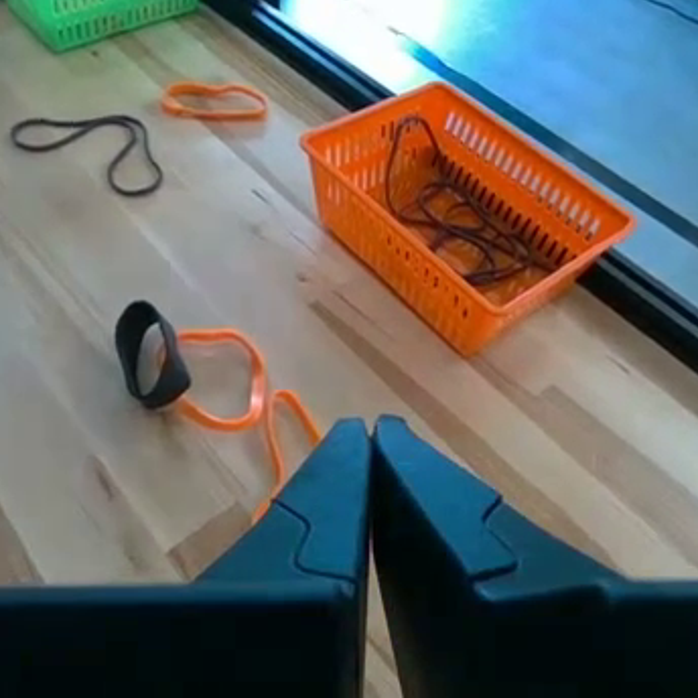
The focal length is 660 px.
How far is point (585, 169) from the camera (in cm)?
185.8
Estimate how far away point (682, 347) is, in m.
0.356
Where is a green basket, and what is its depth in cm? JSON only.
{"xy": [78, 5], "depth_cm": 46.7}
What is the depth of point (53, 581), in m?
0.264
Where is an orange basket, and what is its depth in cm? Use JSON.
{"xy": [550, 210], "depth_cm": 37.4}
